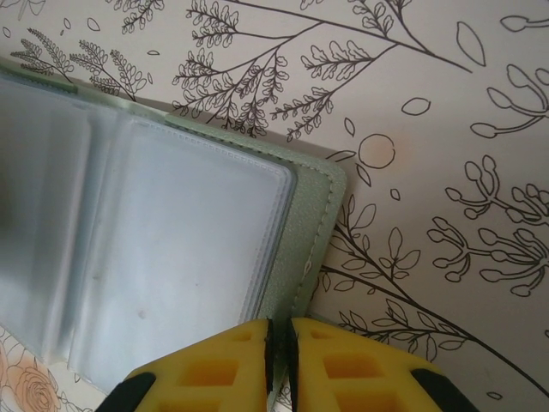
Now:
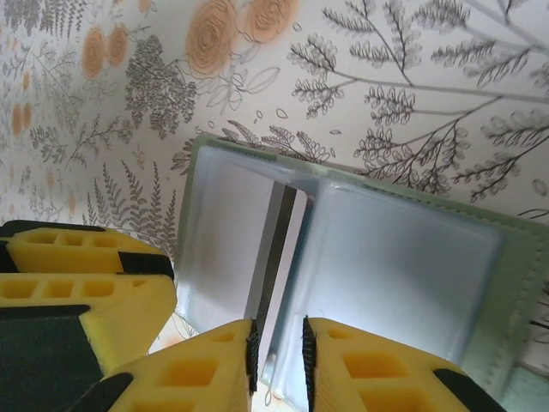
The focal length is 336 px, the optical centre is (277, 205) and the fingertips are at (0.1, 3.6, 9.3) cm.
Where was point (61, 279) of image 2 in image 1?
out of view
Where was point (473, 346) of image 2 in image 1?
[269, 298]
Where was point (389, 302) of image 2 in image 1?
[191, 255]
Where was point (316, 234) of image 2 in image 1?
[112, 178]
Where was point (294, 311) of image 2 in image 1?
[90, 273]
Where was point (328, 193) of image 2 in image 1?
[127, 128]
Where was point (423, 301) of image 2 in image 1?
[223, 253]
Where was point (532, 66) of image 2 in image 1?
out of view
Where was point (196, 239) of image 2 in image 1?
out of view
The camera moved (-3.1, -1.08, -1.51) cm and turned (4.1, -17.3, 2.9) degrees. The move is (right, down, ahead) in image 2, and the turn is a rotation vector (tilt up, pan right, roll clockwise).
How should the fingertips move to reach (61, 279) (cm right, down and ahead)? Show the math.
Match in image 1: out of view, so can't triangulate
Depth ~ 11.7 cm
Right of the camera = (x - centre x) * depth / focal length = (61 - 277) * 11.7 / 336 = -7.5 cm
Down from the camera = (y - centre y) * depth / focal length = (279 - 205) * 11.7 / 336 = 2.6 cm
Offset = (right, down, depth) - fingertips = (-7.5, 2.6, 11.7) - (0.1, 3.6, 9.3) = (-7.6, -1.0, 2.4) cm
Between the fingers? no
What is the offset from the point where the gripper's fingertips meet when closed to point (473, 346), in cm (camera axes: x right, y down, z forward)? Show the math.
Match in image 1: (269, 298)
Lens distortion: small
With the camera's turn undone = (269, 298) rotated by (-4.1, 17.3, -2.9) degrees = (380, 327)
Disparity in x = 380 - 473 = -93 px
Pixels from centre = 380 - 277 = 103 px
Depth = (focal length * move right - pixels from centre * move ahead) / disparity = (336 * (-3.1) - 103 * (-1.51)) / (-93) = (-1041.6 - (-155.53)) / (-93) = -886.07 / (-93) = 9.5 cm
Right of the camera ~ 5.7 cm
Down from the camera ~ 4.0 cm
Offset = (right, down, depth) - fingertips = (5.7, 4.0, 9.5) - (0.1, 3.6, 9.3) = (5.6, 0.4, 0.2) cm
Between the fingers? no
